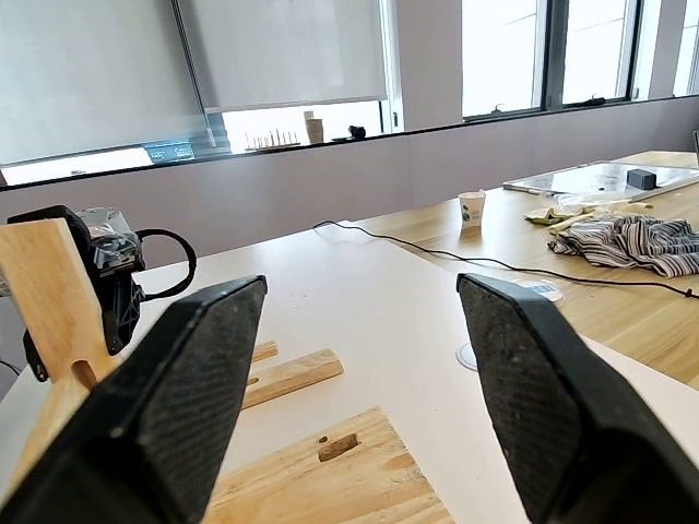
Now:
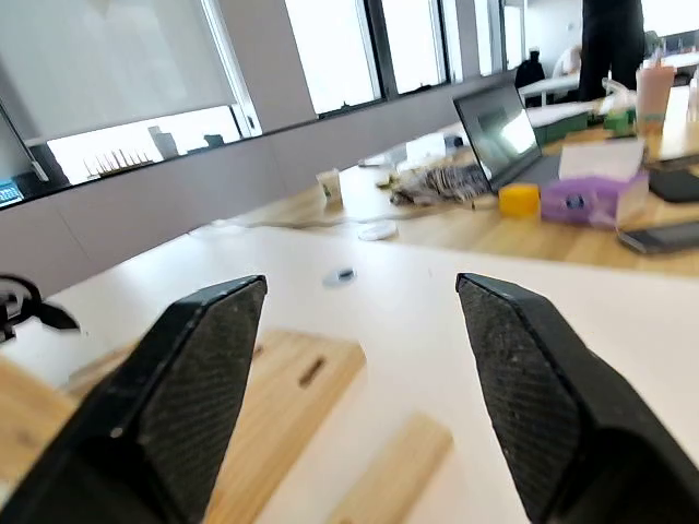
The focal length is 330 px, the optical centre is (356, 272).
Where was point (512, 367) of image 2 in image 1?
on the gripper
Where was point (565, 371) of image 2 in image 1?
on the gripper
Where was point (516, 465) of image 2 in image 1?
on the gripper
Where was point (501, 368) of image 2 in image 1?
on the gripper
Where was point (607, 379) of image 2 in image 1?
on the gripper
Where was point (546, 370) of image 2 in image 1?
on the gripper
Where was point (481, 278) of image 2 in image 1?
on the gripper
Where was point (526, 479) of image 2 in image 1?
on the gripper
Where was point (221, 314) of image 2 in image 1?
on the gripper
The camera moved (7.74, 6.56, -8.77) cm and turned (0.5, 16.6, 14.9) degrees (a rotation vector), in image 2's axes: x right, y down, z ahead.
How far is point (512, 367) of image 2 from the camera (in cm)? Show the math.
Match in image 1: it moves with the camera, so can't triangulate
Depth ≈ 6.8 cm
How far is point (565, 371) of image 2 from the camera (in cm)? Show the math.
Match in image 1: it moves with the camera, so can't triangulate
Depth ≈ 5.5 cm
